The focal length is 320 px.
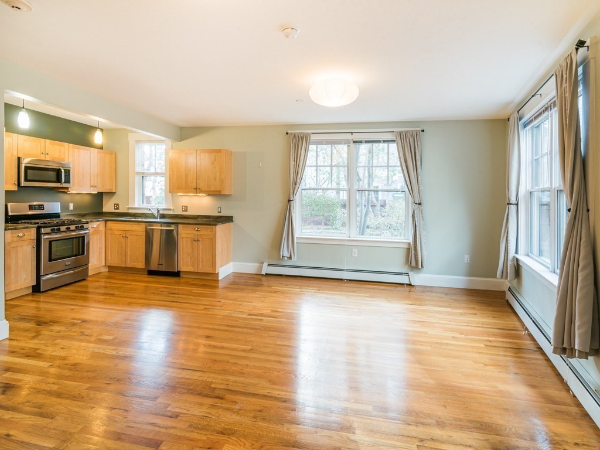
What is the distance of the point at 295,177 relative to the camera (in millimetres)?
5449

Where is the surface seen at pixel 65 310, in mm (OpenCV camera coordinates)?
(-2751, 1006, 3752)

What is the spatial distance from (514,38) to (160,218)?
545 centimetres

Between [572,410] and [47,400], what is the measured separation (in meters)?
3.42

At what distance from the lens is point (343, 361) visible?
268 centimetres

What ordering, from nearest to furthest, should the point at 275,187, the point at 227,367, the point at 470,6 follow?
the point at 470,6
the point at 227,367
the point at 275,187

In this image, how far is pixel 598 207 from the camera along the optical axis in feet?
6.86

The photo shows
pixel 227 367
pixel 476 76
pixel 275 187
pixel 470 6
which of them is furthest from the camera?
pixel 275 187

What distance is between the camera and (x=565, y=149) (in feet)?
7.75

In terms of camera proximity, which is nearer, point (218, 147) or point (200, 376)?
point (200, 376)

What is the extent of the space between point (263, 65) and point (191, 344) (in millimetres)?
2729

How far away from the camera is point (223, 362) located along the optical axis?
262cm

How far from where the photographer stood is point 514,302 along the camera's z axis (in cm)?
400

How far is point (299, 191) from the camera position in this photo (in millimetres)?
5570

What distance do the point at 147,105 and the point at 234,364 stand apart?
12.3 feet

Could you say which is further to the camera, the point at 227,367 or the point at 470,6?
the point at 227,367

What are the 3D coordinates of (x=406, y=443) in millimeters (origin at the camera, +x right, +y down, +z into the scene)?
(588, 1201, 1761)

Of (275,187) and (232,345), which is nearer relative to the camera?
(232,345)

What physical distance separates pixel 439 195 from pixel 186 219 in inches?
171

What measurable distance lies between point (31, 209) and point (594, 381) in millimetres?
6722

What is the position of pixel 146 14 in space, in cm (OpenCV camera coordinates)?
(-108, -149, 226)

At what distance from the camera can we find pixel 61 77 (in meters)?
3.42

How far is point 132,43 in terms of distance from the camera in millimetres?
2676
